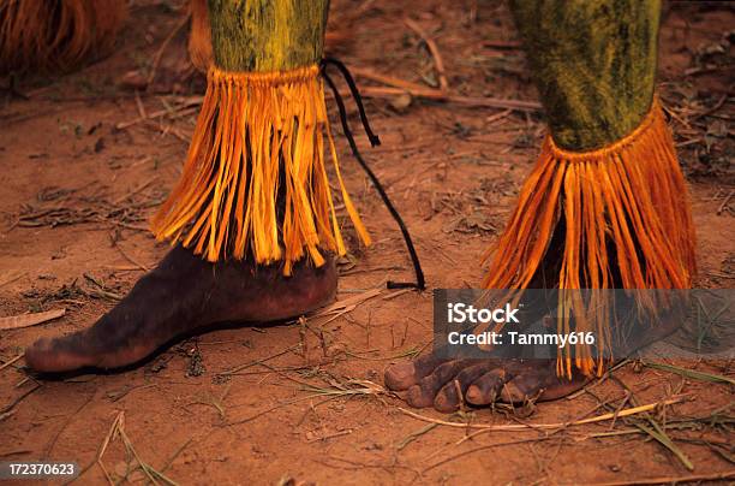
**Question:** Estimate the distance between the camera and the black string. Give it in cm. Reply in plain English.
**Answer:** 107.6 centimeters, roughly.

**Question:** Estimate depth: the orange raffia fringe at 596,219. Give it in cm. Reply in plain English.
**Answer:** 94.5 centimeters.

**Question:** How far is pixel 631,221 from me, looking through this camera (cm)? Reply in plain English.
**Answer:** It's roughly 95.1 centimeters from the lens.

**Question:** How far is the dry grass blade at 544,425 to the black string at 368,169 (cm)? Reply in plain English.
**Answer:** Roughly 24.7 centimeters in a straight line.

